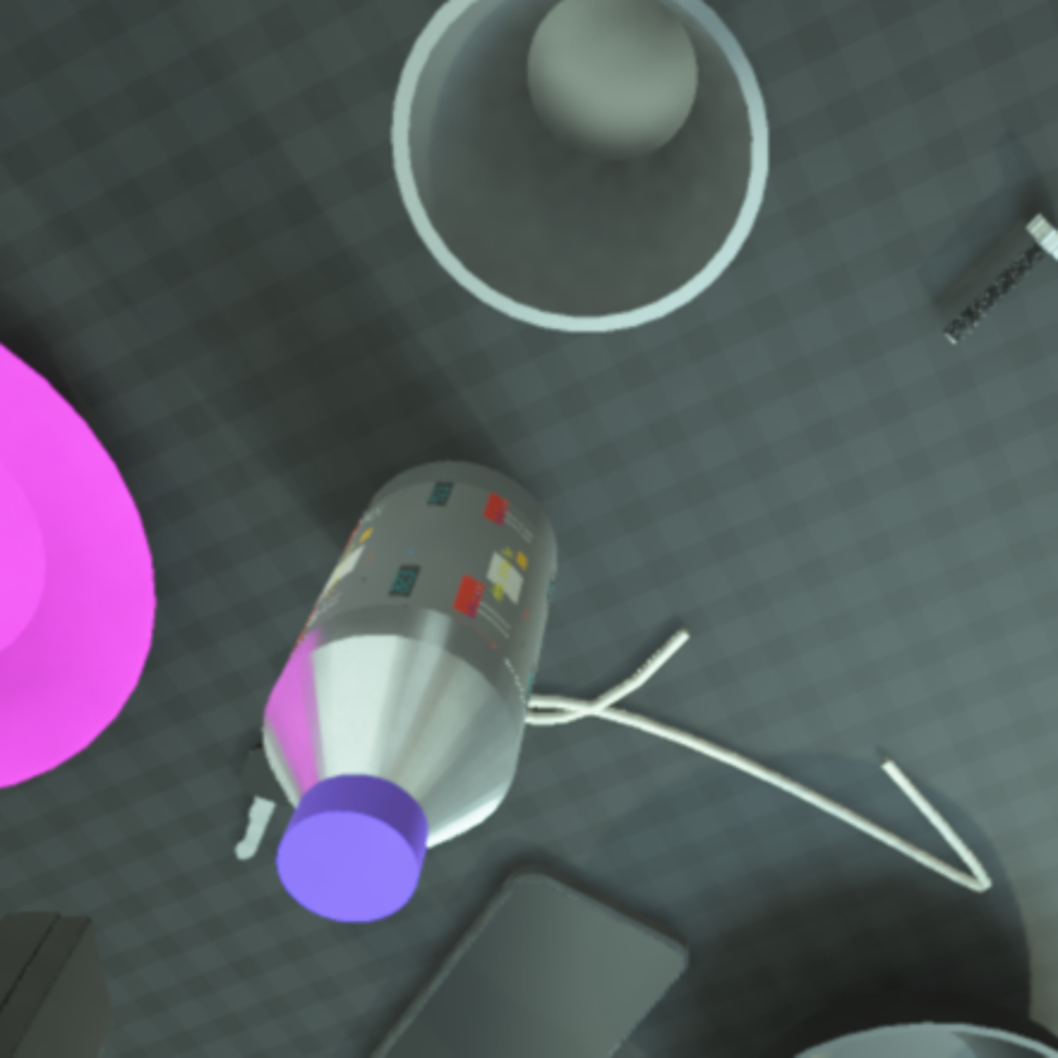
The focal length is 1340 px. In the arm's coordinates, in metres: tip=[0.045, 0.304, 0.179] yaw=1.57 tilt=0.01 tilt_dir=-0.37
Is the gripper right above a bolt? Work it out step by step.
Bolt: at (1011, 277)
Going straight down, the gripper lands at: (746, 221)
Gap right in the image ≈ 0.078 m
Gap up in the image ≈ -0.039 m
Image right, in the arm's axes = (cos(yaw), sin(yaw)) = (cos(1.57), sin(1.57)) = (0.001, 1.000)
Image up, in the arm's axes = (-sin(yaw), cos(yaw)) = (-1.000, 0.001)
Move = gap right × image right + gap up × image up = 0.078 × (0.001, 1.000) + (-0.039) × (-1.000, 0.001) = (0.039, 0.078) m
Goal = tip + move = (0.045, 0.304) + (0.039, 0.078) = (0.084, 0.382) m
Distance to move = √(0.039² + 0.078²) = 0.087 m
Lined up (within 0.02 m)? 0.087 ≥ 0.02, so no
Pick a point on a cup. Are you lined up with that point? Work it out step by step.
Cup: at (579, 140)
Going straight down, the gripper lands at: (746, 221)
Gap right in the image ≈ -0.042 m
Gap up in the image ≈ -0.003 m
Image right, in the arm's axes = (cos(yaw), sin(yaw)) = (cos(1.57), sin(1.57)) = (0.001, 1.000)
Image up, in the arm's axes = (-sin(yaw), cos(yaw)) = (-1.000, 0.001)
Move = gap right × image right + gap up × image up = -0.042 × (0.001, 1.000) + (-0.003) × (-1.000, 0.001) = (0.003, -0.042) m
Goal = tip + move = (0.045, 0.304) + (0.003, -0.042) = (0.048, 0.262) m
Distance to move = √(0.003² + (-0.042)²) = 0.042 m
Lined up (within 0.02 m)? 0.042 ≥ 0.02, so no
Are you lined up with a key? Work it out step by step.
Key: at (265, 795)
Going straight down, the gripper lands at: (746, 221)
Gap right in the image ≈ -0.156 m
Gap up in the image ≈ -0.223 m
Image right, in the arm's axes = (cos(yaw), sin(yaw)) = (cos(1.57), sin(1.57)) = (0.001, 1.000)
Image up, in the arm's axes = (-sin(yaw), cos(yaw)) = (-1.000, 0.001)
Move = gap right × image right + gap up × image up = -0.156 × (0.001, 1.000) + (-0.223) × (-1.000, 0.001) = (0.223, -0.156) m
Goal = tip + move = (0.045, 0.304) + (0.223, -0.156) = (0.268, 0.148) m
Distance to move = √(0.223² + (-0.156)²) = 0.272 m
Lined up (within 0.02 m)? 0.272 ≥ 0.02, so no
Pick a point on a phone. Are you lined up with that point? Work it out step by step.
Phone: at (543, 977)
Going straight down, the gripper lands at: (746, 221)
Gap right in the image ≈ -0.064 m
Gap up in the image ≈ -0.300 m
Image right, in the arm's axes = (cos(yaw), sin(yaw)) = (cos(1.57), sin(1.57)) = (0.001, 1.000)
Image up, in the arm's axes = (-sin(yaw), cos(yaw)) = (-1.000, 0.001)
Move = gap right × image right + gap up × image up = -0.064 × (0.001, 1.000) + (-0.300) × (-1.000, 0.001) = (0.300, -0.064) m
Goal = tip + move = (0.045, 0.304) + (0.300, -0.064) = (0.345, 0.240) m
Distance to move = √(0.300² + (-0.064)²) = 0.307 m
Lined up (within 0.02 m)? 0.307 ≥ 0.02, so no
